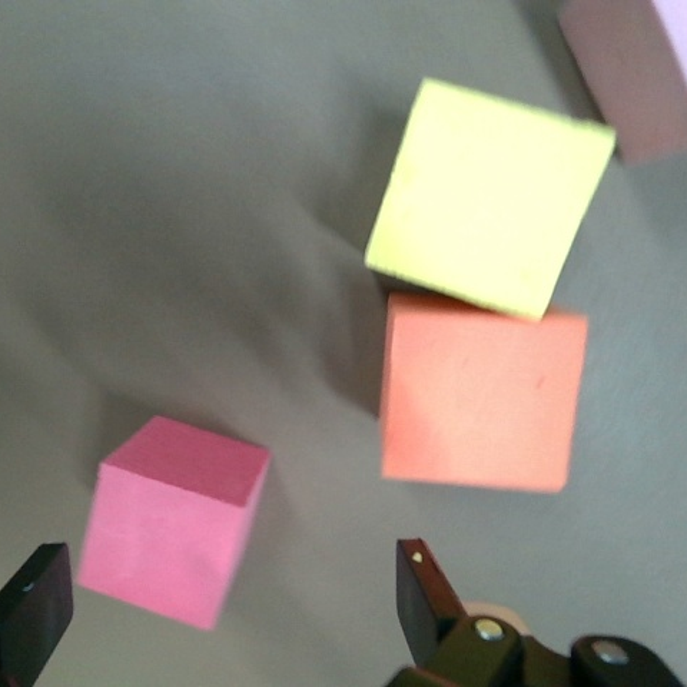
The TCP reaches the orange block at (478, 382) after a tool-frame translation of 3 in to the right, 2 in up and 1 in forward.
To line the gripper up with the cube at (494, 175) in its own frame, it must move 4 in up.
The lateral offset of the cube at (494, 175) from the gripper fingertips is 3 in to the right.
The side offset from the fingertips to the lilac-pink block at (176, 497) works out to 1 in to the left.
The forward offset of the lilac-pink block at (176, 497) from the gripper's fingertips along the gripper's axis is 2 in.
